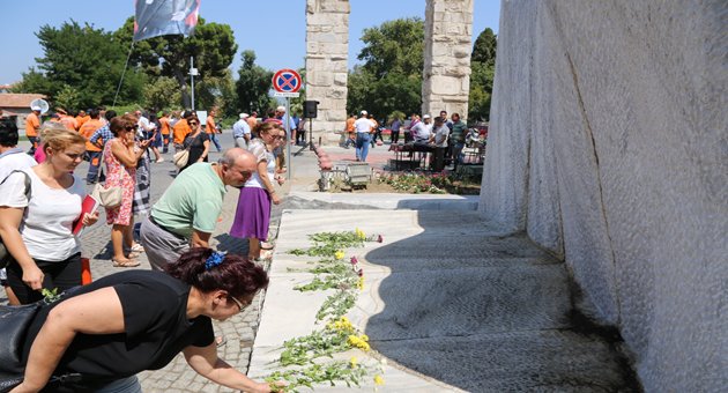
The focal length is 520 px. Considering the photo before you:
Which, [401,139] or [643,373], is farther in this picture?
[401,139]

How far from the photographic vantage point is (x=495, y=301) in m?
4.10

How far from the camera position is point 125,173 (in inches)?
222

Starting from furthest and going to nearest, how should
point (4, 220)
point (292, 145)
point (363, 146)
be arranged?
point (292, 145) > point (363, 146) > point (4, 220)

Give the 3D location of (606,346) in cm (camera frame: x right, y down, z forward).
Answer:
(161, 99, 344)

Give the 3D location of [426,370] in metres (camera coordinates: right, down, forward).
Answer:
(0.39, 1.07, 3.18)

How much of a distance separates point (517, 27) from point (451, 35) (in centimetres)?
1160

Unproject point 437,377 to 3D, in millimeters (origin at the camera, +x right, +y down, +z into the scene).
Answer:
(439, 1083, 3102)

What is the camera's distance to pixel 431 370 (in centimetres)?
318

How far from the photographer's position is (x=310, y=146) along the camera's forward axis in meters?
19.1

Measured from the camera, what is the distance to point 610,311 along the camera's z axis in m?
3.70

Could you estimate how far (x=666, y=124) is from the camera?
278 cm

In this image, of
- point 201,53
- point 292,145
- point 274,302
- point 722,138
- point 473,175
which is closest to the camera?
point 722,138

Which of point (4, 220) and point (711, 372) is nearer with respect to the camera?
point (711, 372)

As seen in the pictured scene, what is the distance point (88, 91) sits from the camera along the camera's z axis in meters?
40.7

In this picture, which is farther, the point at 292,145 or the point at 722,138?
the point at 292,145

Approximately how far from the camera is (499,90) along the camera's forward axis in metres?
7.03

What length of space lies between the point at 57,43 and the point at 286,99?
38070 millimetres

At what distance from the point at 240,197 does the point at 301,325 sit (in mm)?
2281

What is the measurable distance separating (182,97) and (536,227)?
5007 cm

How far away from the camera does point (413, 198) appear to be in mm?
8695

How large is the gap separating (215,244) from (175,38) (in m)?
49.4

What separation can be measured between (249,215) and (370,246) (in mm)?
1362
